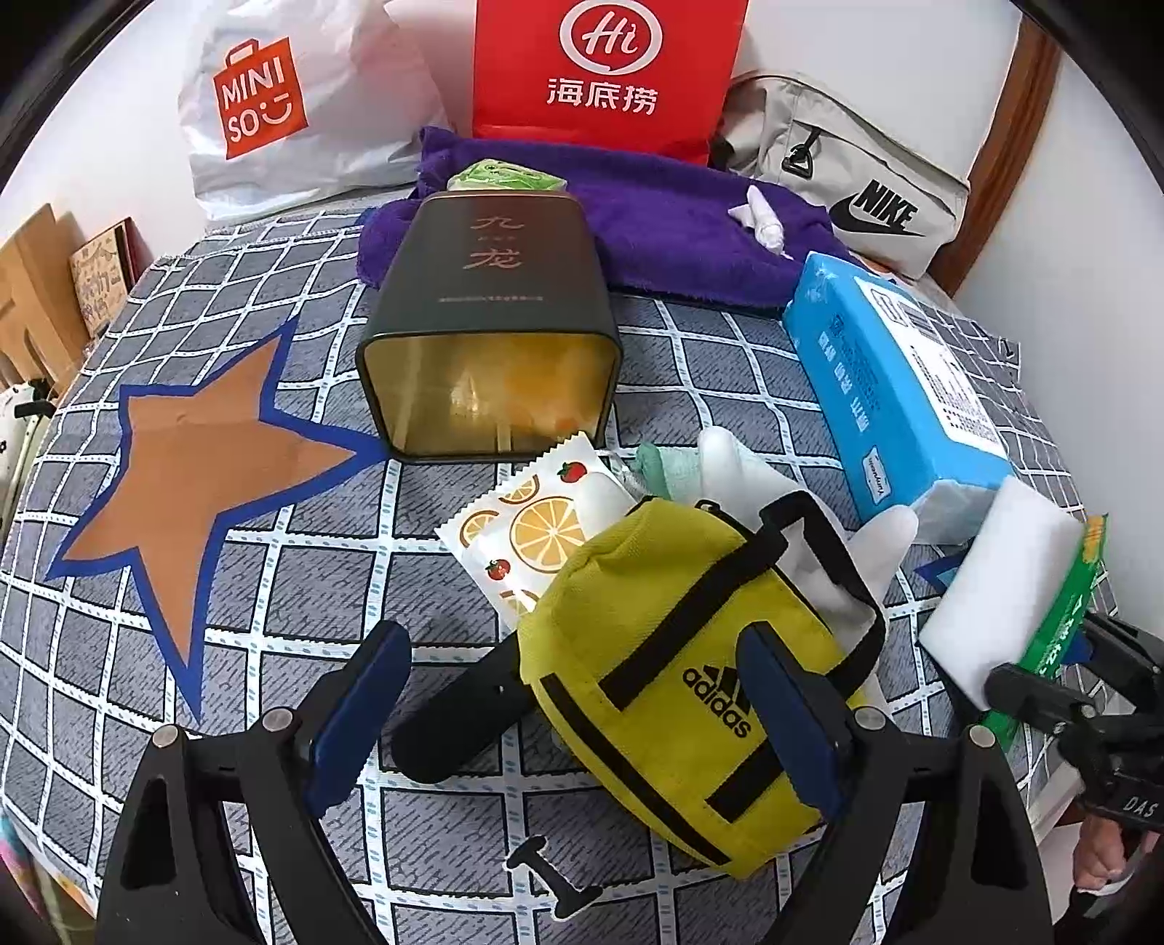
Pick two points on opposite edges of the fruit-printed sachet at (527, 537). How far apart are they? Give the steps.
True span ≈ 6.1 cm
Edge pixels: (473, 579), (610, 474)
Span in the image = √((610 - 473)² + (579 - 474)²) = 173 px
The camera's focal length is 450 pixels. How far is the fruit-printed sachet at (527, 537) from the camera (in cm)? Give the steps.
Distance from the camera = focal length × true span / span in the image = 450 × 6.1 / 173 = 15.9 cm
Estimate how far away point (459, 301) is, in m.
0.119
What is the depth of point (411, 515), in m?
0.150
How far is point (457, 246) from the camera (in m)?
0.136
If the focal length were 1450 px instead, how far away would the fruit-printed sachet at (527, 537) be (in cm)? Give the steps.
Distance from the camera = focal length × true span / span in the image = 1450 × 6.1 / 173 = 51.1 cm
